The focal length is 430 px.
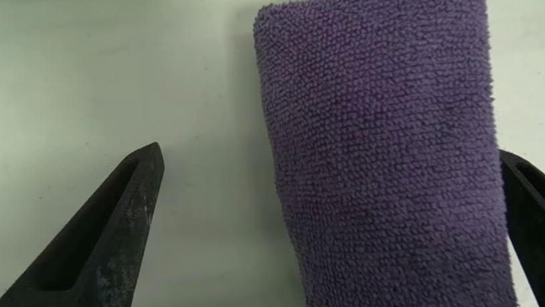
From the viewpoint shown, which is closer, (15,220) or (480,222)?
(480,222)

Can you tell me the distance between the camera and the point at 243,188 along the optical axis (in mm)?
137

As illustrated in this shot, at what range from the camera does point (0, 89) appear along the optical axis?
0.138 m

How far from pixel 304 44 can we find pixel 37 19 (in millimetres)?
90

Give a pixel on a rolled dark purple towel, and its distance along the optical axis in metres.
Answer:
(382, 182), 0.090 metres

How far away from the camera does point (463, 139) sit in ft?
0.291

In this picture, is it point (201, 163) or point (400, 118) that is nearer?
point (400, 118)

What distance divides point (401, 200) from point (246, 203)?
60 mm

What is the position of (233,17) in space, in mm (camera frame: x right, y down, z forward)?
(-12, -42, 138)

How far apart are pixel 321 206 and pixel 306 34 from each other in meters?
0.040

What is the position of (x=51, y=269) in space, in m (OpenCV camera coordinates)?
(-0.040, 0.021, 0.079)

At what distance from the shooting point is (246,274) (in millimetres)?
136

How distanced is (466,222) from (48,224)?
0.399 feet

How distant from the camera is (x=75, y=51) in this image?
138 millimetres

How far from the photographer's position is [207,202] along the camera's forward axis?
0.137m

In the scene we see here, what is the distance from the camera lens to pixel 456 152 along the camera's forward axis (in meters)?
0.088

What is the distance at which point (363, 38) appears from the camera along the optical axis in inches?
3.79
